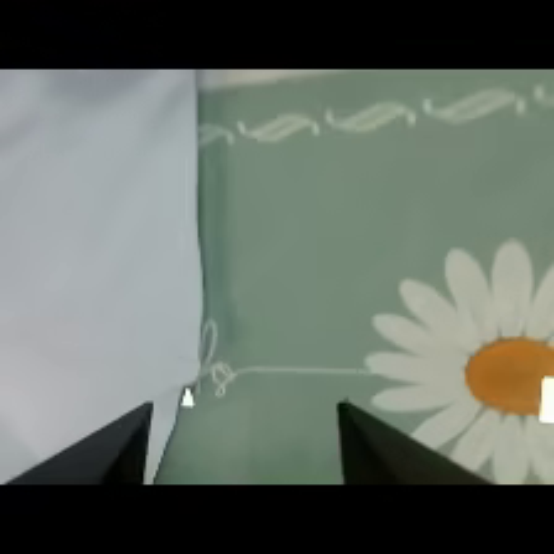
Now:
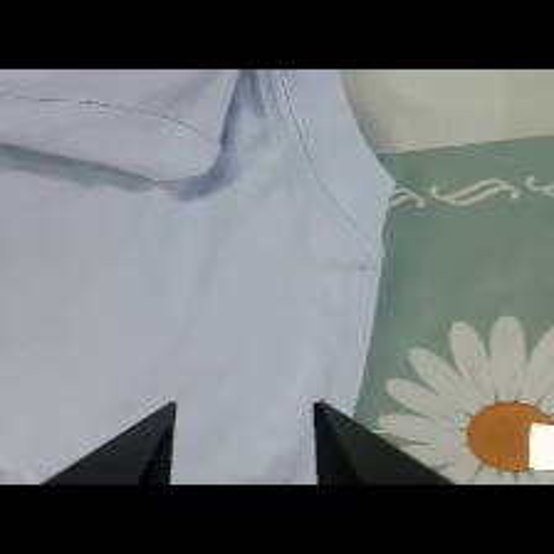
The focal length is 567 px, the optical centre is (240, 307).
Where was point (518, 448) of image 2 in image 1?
[521, 389]
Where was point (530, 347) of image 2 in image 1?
[538, 275]
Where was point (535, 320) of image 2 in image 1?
[544, 243]
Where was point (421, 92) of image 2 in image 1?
out of view
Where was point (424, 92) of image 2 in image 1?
out of view
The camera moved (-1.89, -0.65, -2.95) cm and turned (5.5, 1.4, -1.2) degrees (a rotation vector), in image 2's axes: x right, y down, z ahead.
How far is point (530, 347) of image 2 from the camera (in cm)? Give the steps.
Match in image 1: (538, 275)
Lens distortion: small
With the camera's turn undone = (538, 275) rotated by (-5.5, -1.4, 1.2) degrees = (520, 336)
Disparity in y = 336 − 347 = -11 px
Pixels from centre = 336 − 307 = 29 px
Depth = (focal length × move down − pixels from centre × move ahead) ÷ disparity = (567 × (-0.65) − 29 × (-2.95)) ÷ (-11) = (-368.55 − (-85.55)) ÷ (-11) = -283 ÷ (-11) = 25.7 cm
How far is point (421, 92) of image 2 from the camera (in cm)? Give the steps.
Match in image 1: out of view, so can't triangulate
Depth ≈ 22.8 cm
